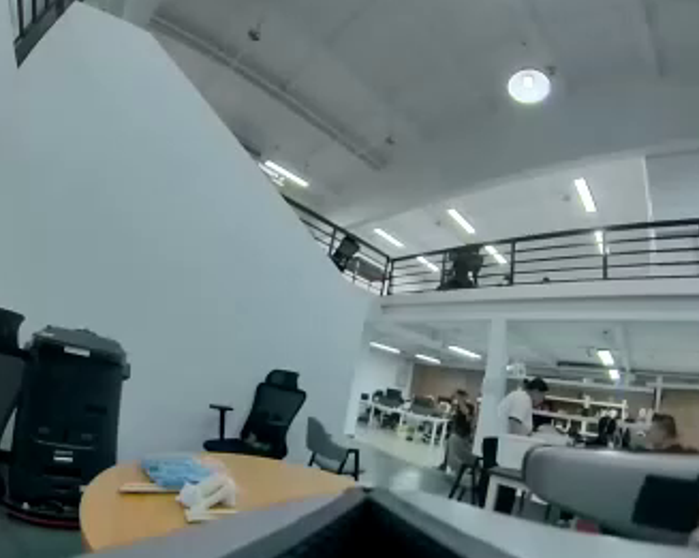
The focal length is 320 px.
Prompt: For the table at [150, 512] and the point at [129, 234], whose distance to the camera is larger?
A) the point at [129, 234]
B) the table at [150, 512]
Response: A)

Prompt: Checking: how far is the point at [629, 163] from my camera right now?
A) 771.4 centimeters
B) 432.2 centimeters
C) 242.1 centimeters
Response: B)

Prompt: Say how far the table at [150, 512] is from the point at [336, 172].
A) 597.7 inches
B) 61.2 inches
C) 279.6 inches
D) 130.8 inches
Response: C)

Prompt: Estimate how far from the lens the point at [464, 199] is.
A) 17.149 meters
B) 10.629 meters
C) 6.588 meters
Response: C)

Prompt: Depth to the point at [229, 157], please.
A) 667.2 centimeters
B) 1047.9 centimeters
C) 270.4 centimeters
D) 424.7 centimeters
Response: C)

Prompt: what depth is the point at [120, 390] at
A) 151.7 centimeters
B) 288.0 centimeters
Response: A)

